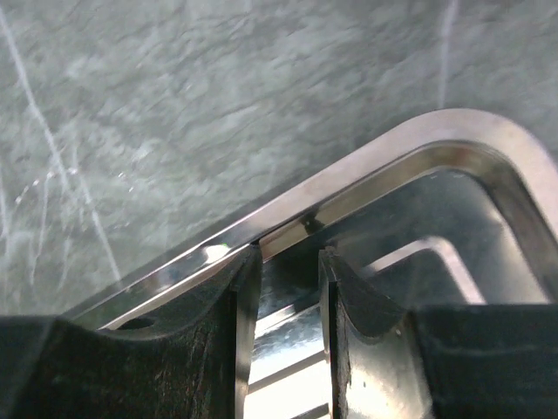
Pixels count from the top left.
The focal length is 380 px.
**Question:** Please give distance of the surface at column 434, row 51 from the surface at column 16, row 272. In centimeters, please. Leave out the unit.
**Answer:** 21.2

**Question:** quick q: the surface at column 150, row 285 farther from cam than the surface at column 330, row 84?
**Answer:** Yes

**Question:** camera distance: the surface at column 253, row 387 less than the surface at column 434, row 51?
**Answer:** No

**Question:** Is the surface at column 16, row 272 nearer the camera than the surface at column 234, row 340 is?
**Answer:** No

